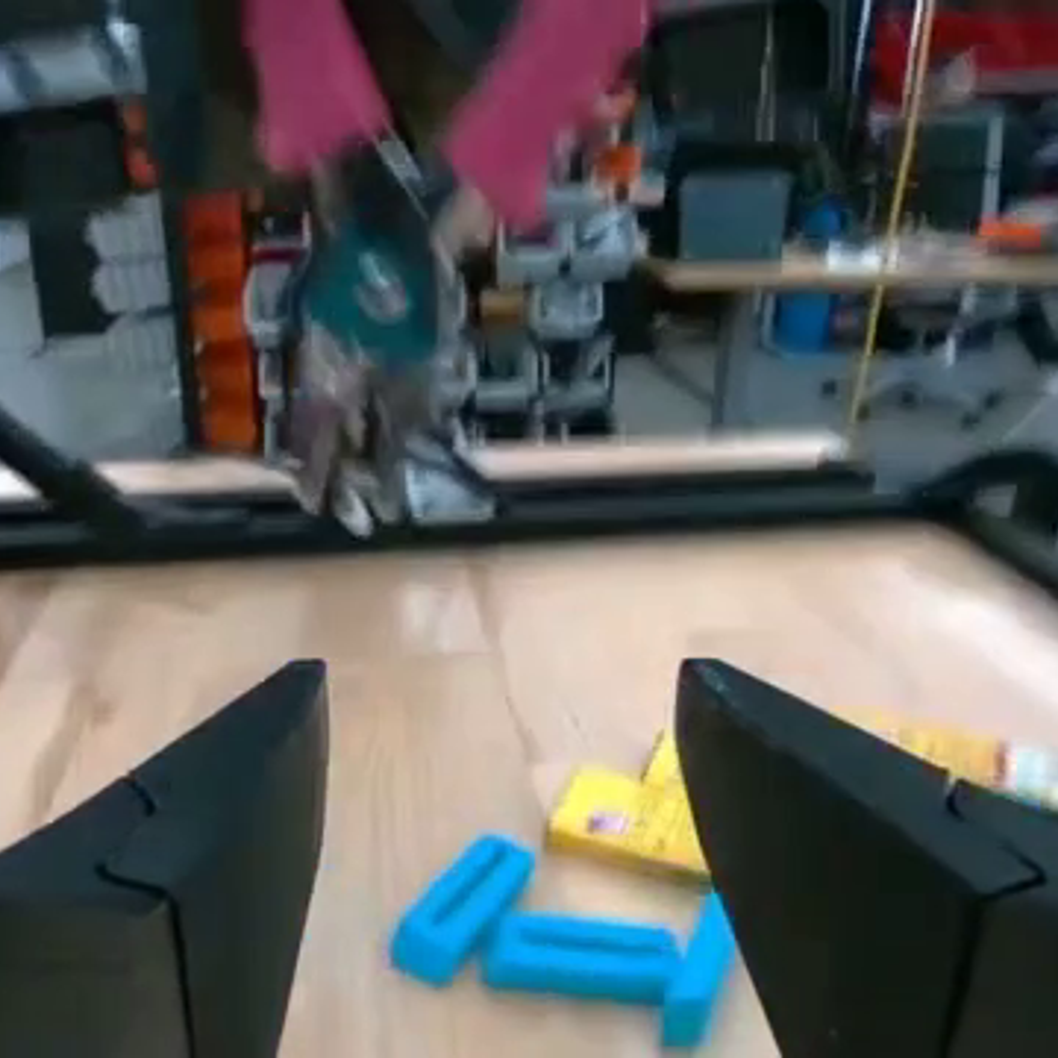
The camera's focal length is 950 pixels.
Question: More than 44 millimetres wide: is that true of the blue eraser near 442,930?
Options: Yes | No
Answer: No

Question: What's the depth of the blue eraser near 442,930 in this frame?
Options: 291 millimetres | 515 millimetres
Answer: 291 millimetres

